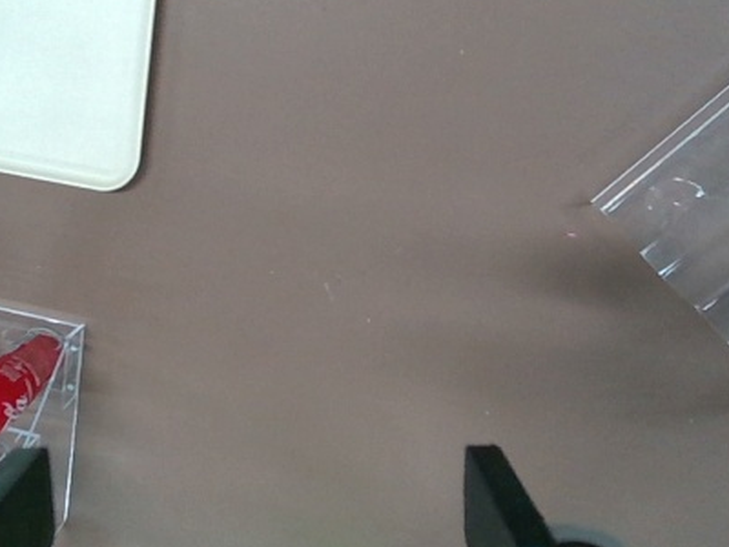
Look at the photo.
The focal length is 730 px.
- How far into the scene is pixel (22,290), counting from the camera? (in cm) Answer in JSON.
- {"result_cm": 63.7}
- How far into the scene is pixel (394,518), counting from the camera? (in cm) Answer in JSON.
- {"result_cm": 69.8}
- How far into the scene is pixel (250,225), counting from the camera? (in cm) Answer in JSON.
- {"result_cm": 61.4}
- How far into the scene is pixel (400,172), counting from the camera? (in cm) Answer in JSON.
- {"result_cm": 59.7}
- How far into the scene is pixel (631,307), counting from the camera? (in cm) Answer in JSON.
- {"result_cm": 63.0}
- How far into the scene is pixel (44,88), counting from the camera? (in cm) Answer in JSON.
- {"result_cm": 57.4}
